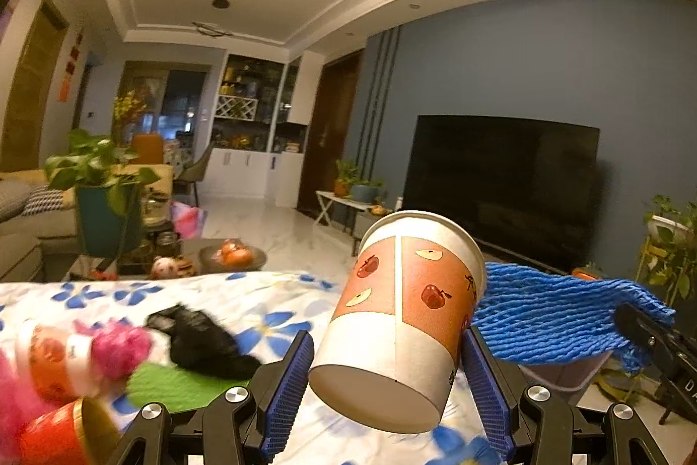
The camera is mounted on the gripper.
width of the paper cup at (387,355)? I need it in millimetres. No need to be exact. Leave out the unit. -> 47
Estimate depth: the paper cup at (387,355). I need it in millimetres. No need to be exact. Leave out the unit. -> 91
